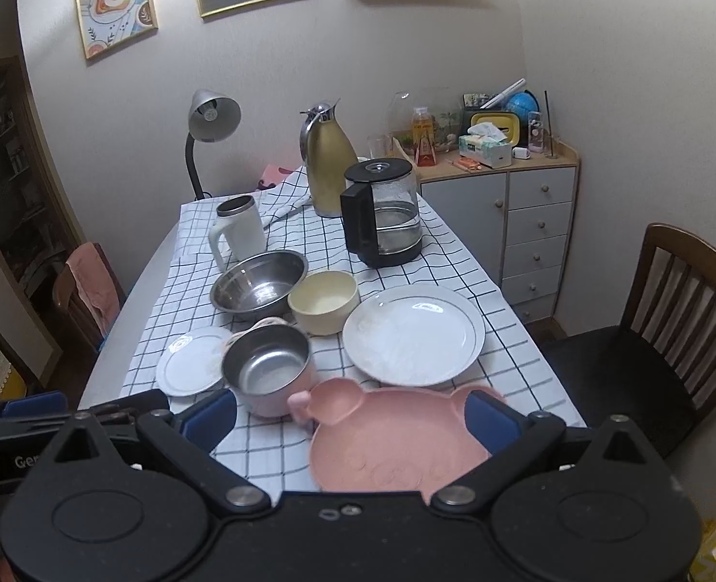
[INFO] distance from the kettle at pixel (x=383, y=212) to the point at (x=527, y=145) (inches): 32
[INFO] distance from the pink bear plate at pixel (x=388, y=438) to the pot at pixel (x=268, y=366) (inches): 8
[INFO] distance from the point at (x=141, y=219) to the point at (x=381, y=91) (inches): 39
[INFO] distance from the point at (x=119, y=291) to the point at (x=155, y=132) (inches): 25
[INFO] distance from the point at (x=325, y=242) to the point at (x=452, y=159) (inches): 22
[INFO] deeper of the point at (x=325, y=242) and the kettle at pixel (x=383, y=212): point at (x=325, y=242)
